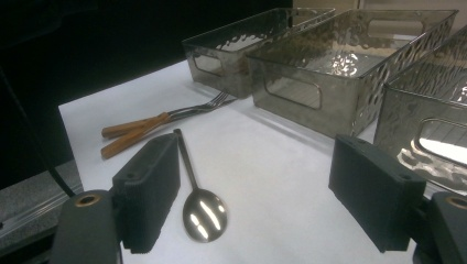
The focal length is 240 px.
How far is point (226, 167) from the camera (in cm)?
25.9
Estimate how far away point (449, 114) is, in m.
0.17
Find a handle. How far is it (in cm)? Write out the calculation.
Position in the image: (133, 136)
Opposite edges: (102, 156), (168, 115)
Span in pixels = √((168 - 102)² + (156 - 115)²) = 78 px
Physical span ≈ 9.9 cm
Distance from the camera = focal length · physical span / span in pixels = 240 · 9.9 / 78 = 30.5 cm
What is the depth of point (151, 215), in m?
0.07
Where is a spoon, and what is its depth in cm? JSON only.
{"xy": [205, 210], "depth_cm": 21.5}
